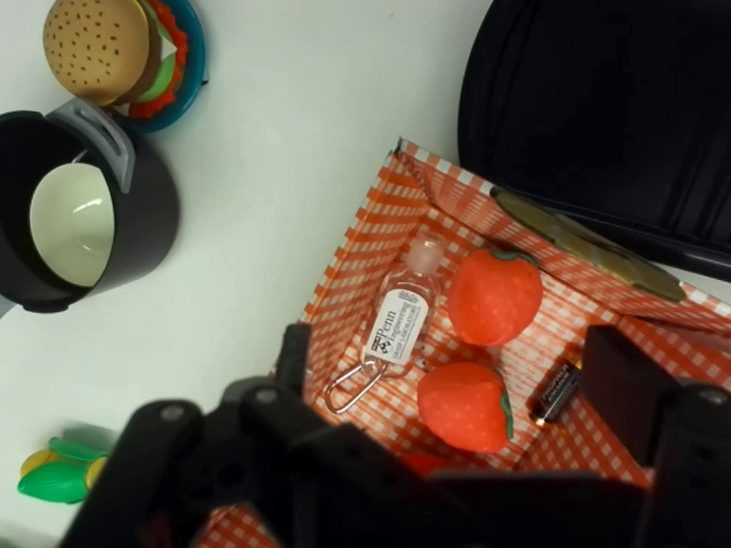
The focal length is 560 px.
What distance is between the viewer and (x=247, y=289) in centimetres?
38.5

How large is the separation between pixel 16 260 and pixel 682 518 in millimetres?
380

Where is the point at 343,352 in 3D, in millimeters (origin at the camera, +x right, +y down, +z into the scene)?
(-15, 51, 363)

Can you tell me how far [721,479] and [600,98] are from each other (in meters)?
0.27

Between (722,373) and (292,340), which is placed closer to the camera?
(292,340)

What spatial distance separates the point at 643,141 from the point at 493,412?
16.9 centimetres

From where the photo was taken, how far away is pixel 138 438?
10.1 cm

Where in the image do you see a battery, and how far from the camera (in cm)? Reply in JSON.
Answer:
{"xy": [556, 391], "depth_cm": 33.0}

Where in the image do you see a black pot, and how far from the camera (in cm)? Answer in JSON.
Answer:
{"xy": [142, 221], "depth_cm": 33.2}

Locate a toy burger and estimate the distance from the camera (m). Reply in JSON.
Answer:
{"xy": [101, 53], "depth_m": 0.307}

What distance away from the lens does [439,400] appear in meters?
0.31

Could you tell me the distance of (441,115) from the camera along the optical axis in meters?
0.34

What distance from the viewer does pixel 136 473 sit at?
0.302 ft

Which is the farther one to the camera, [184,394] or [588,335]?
[184,394]

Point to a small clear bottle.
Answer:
(398, 326)

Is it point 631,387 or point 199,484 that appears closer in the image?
point 199,484

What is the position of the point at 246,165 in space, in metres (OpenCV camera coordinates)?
(-0.080, -0.072, 0.369)

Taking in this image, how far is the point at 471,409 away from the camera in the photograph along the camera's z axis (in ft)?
1.00

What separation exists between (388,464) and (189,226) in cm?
32.7

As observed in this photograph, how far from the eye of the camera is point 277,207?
14.55 inches

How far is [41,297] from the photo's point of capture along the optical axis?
33.0 cm
